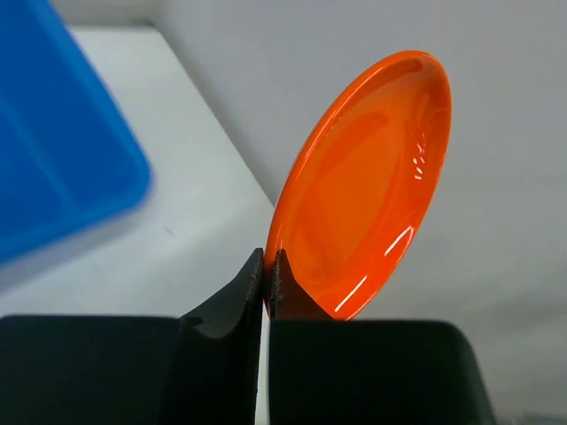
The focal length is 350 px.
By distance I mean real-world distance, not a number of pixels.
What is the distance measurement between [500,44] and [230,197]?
1.519 feet

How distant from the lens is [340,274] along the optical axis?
21.5cm

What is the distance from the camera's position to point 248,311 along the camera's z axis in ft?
0.276

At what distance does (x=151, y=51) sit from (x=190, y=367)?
29.25 inches

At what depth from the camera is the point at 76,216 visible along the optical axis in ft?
1.059

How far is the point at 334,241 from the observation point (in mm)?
198

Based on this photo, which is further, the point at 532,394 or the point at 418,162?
the point at 532,394

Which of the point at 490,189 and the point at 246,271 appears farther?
the point at 490,189

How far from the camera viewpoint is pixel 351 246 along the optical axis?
21.6cm

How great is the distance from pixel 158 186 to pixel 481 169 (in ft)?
1.603

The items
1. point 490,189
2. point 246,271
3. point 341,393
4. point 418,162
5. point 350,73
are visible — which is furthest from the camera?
point 350,73

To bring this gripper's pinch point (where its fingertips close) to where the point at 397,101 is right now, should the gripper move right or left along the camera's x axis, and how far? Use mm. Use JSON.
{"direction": "right", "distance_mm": 66}

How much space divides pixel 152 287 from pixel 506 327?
22.16 inches

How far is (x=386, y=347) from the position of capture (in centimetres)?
3.2

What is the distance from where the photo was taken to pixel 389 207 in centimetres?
22.5

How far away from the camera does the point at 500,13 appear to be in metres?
0.426

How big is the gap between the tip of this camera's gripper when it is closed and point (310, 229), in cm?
3.4

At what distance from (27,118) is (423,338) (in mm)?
549

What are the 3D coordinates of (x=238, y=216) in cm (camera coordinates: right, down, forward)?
(-8.1, 0.1, 63.4)

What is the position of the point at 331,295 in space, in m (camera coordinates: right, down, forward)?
(0.029, 0.048, 0.209)

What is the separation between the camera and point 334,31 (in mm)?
542

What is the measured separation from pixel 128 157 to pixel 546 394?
29.02 inches

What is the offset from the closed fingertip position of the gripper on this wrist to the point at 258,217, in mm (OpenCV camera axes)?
(-42, -14, 516)

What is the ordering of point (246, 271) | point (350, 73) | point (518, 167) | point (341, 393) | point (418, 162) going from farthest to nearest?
point (350, 73) → point (518, 167) → point (418, 162) → point (246, 271) → point (341, 393)

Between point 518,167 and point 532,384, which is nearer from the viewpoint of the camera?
point 518,167

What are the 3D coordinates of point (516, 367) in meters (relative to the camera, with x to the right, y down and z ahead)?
(0.398, 0.258, 0.587)

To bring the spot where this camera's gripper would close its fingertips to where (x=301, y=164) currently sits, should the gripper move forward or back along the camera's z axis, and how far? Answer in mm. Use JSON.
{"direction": "back", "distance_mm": 19}
